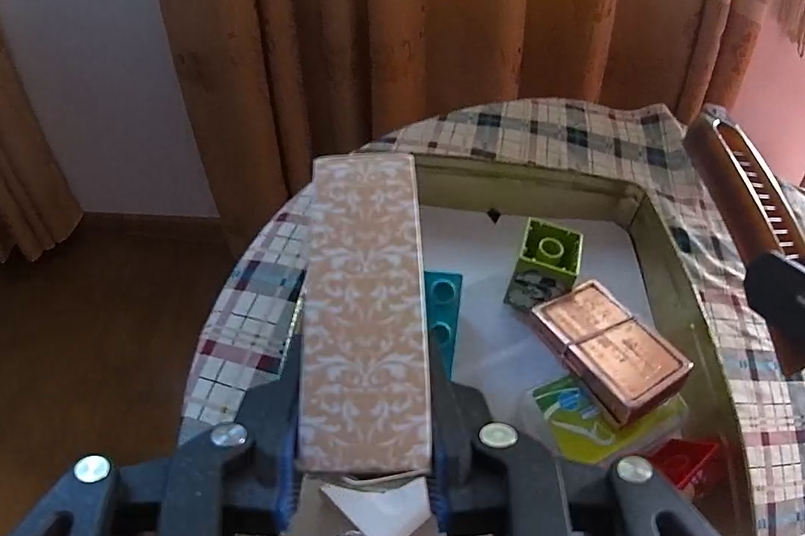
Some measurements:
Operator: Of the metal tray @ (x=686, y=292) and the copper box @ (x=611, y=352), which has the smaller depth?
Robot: The copper box is closer.
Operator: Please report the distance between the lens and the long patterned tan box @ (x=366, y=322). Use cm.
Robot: Depth: 8.9 cm.
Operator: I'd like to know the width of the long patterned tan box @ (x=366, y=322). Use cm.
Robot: roughly 2.5 cm
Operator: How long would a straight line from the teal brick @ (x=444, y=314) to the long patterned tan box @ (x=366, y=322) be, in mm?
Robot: Just about 81 mm.
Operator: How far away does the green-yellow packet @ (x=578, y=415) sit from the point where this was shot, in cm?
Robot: 16.4 cm from the camera.
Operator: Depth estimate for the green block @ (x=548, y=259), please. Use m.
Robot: It's roughly 0.209 m from the lens.
